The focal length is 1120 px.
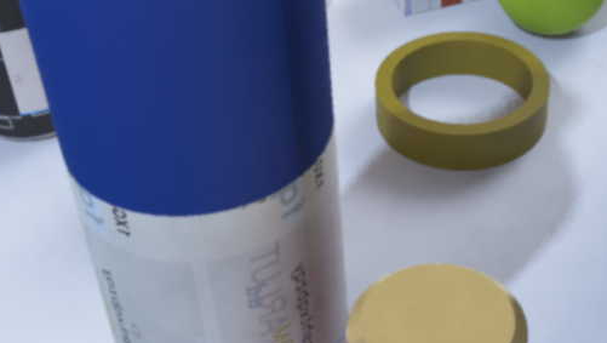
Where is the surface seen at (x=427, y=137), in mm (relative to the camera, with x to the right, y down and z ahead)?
(63, -17, 568)

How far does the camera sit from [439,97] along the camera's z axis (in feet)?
2.05

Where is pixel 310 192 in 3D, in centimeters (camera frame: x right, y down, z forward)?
(0.2, 0.6, 35.1)

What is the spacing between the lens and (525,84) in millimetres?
610

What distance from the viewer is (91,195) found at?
13.53 inches

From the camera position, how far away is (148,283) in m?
0.36

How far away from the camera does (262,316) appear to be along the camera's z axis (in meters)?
0.37

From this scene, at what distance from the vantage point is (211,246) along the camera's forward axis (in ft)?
1.12

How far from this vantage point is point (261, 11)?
0.30m

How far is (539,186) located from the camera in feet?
1.84

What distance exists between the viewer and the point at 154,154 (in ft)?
1.04
